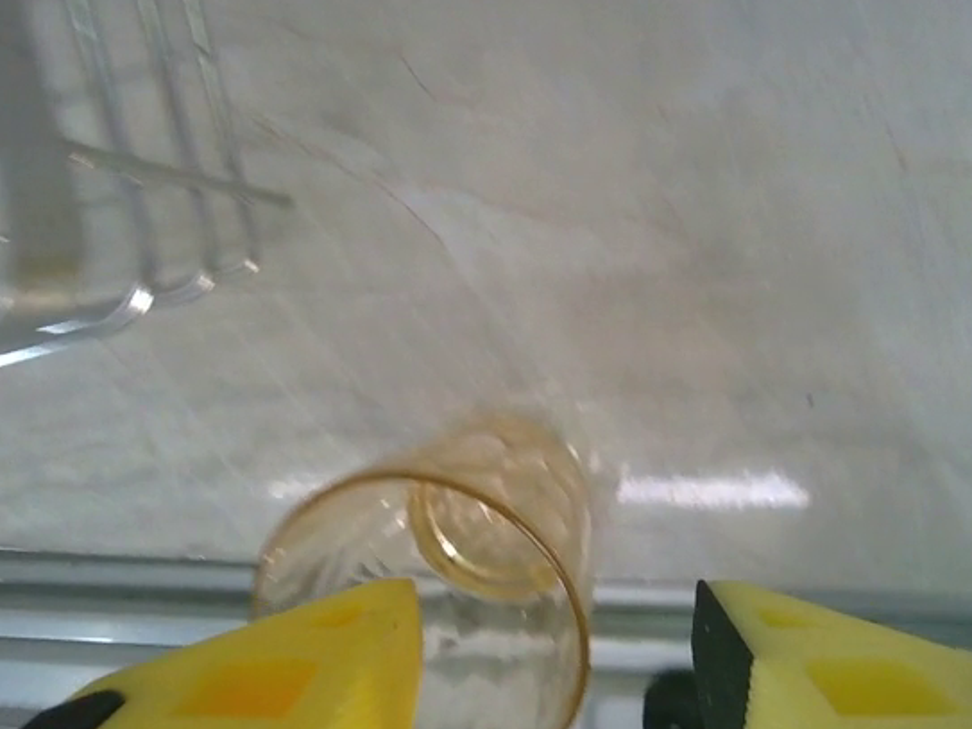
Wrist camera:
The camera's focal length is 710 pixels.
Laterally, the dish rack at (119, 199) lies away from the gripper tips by 14.2 cm left.
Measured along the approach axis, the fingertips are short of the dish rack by 15.7 cm.
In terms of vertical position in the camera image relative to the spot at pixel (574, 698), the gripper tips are further up.
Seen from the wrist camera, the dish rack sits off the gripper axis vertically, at 1.6 cm up.
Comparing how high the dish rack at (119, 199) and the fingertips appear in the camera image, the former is higher.
